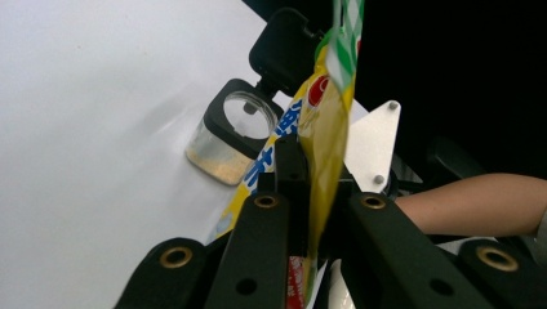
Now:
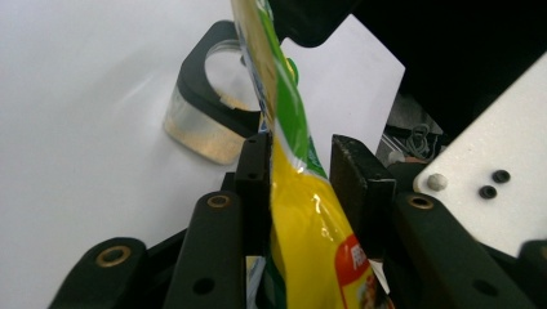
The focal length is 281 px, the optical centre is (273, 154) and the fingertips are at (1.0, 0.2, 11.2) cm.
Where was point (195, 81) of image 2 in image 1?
[218, 117]
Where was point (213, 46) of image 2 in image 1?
[229, 95]
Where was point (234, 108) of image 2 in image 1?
[244, 136]
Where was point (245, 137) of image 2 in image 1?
[252, 158]
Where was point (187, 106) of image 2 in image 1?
[209, 135]
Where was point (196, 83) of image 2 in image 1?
[219, 118]
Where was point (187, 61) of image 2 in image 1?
[213, 102]
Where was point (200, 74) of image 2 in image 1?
[221, 112]
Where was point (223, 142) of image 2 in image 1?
[232, 165]
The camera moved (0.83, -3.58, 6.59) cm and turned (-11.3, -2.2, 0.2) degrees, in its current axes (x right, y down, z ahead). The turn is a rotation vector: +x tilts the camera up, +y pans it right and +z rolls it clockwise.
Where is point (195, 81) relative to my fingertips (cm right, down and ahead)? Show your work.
Match in image 1: (218, 117)
Lens distortion: small
Without the rotation = (218, 117) rotated by (11.3, 2.2, -0.2) degrees = (227, 59)
Disparity in x = 227 - 195 = 32 px
Pixels from centre = 227 - 273 = -46 px
Depth = (focal length * move right - pixels from centre * move ahead) / disparity = (281 * 0.83 - (-46) * 6.59) / 32 = (233.23 - (-303.14)) / 32 = 536.37 / 32 = 16.8 cm
Right of the camera = (x - centre x) * depth / focal length = (195 - 273) * 16.8 / 281 = -4.7 cm
Down from the camera = (y - centre y) * depth / focal length = (81 - 154) * 16.8 / 281 = -4.4 cm
Offset = (right, down, depth) - fingertips = (-4.7, -4.4, 16.8) - (1.0, 0.2, 11.2) = (-5.7, -4.6, 5.6) cm
Between the fingers? no
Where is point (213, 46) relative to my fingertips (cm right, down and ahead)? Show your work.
Match in image 1: (229, 95)
Lens distortion: small
Without the rotation = (229, 95) rotated by (11.3, 2.2, -0.2) degrees = (237, 34)
Disparity in x = 237 - 213 = 24 px
Pixels from centre = 237 - 273 = -36 px
Depth = (focal length * move right - pixels from centre * move ahead) / disparity = (281 * 0.83 - (-36) * 6.59) / 24 = (233.23 - (-237.24)) / 24 = 470.47 / 24 = 19.6 cm
Right of the camera = (x - centre x) * depth / focal length = (213 - 273) * 19.6 / 281 = -4.2 cm
Down from the camera = (y - centre y) * depth / focal length = (46 - 154) * 19.6 / 281 = -7.5 cm
Offset = (right, down, depth) - fingertips = (-4.2, -7.5, 19.6) - (1.0, 0.2, 11.2) = (-5.2, -7.7, 8.4) cm
Between the fingers? no
